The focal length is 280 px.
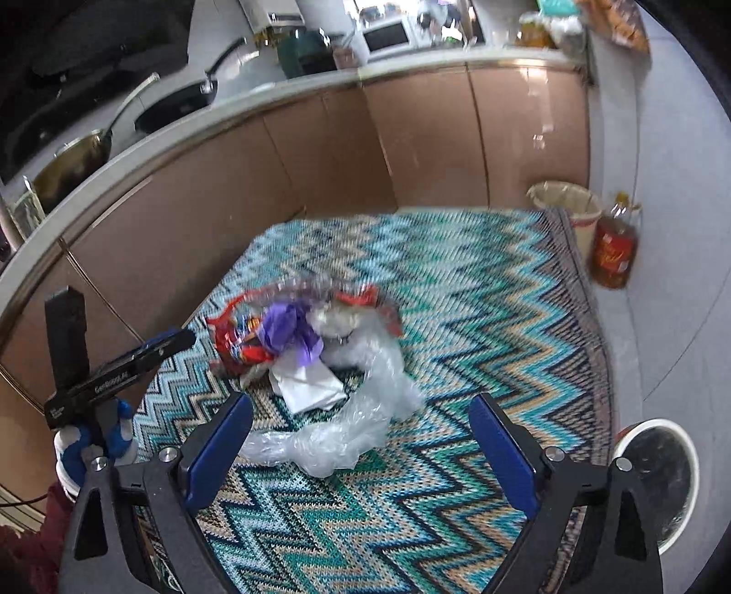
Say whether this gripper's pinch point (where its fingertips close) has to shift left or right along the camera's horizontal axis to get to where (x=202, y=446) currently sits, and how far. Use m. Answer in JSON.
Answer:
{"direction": "left", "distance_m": 0.053}

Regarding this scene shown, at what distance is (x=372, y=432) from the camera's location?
174 millimetres

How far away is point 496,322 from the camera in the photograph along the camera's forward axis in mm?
259

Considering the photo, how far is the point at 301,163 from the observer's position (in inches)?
28.88

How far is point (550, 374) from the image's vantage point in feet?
0.66

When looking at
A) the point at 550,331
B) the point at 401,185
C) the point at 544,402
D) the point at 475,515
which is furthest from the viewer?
the point at 401,185

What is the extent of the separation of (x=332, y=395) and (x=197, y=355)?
25.1cm

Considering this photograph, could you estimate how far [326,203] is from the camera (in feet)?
2.83

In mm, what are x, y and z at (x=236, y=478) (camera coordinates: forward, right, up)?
(221, -121, -156)

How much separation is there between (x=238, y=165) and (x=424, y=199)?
0.91 metres

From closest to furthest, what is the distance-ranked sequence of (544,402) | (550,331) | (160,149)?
(544,402)
(550,331)
(160,149)

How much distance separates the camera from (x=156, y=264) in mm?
441

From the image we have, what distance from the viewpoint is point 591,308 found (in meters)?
0.22

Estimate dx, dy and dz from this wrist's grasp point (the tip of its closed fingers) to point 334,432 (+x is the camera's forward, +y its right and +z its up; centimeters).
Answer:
(5.6, -2.0, -4.4)

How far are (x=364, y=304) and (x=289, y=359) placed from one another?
0.291 ft

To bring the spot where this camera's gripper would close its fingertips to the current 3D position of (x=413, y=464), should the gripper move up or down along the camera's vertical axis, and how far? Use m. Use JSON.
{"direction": "down", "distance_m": 0.077}

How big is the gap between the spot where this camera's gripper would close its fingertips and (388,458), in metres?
0.11

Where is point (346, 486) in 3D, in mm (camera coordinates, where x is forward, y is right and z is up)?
(196, -12, -135)

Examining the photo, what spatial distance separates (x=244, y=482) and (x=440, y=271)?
32.0cm

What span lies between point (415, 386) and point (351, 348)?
0.223 ft

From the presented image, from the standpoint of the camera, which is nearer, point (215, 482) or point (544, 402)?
point (215, 482)

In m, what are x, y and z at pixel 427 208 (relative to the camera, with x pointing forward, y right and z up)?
(1.253, 0.316, 0.523)

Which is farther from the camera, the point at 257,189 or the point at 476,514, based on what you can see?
the point at 257,189

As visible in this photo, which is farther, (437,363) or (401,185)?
(401,185)

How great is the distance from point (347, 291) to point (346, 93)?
1029 mm

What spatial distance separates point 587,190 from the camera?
2.340ft

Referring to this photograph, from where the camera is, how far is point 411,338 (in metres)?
0.28
